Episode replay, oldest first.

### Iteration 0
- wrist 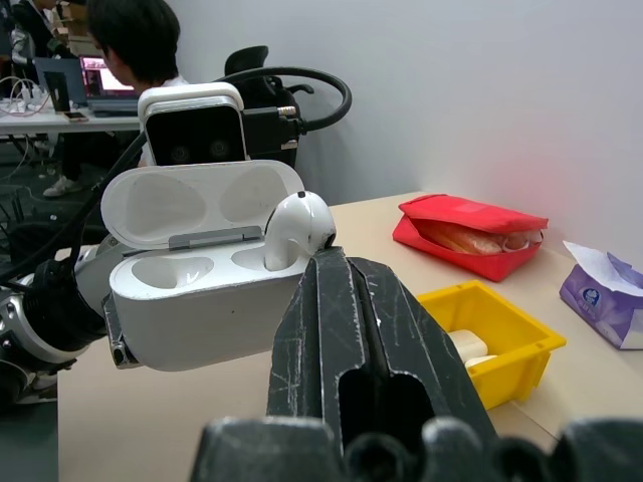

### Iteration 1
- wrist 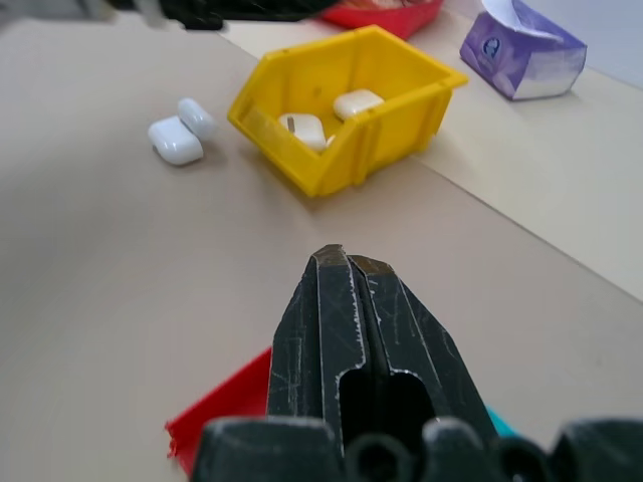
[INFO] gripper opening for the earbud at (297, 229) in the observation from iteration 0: 1.5 centimetres.
